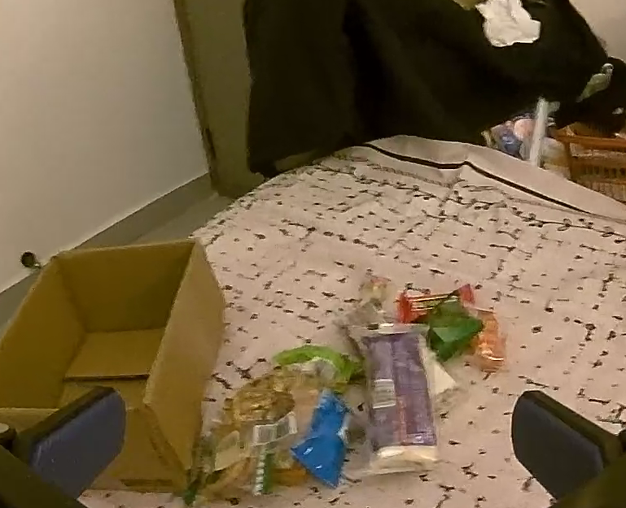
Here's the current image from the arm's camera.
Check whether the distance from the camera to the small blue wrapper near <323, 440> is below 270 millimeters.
No

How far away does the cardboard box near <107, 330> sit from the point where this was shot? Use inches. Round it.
23 inches

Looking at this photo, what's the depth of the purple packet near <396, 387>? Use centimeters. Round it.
42 centimeters

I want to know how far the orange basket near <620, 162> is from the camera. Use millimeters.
618 millimeters

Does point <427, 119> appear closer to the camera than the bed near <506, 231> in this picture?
No

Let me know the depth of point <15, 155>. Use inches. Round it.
56 inches

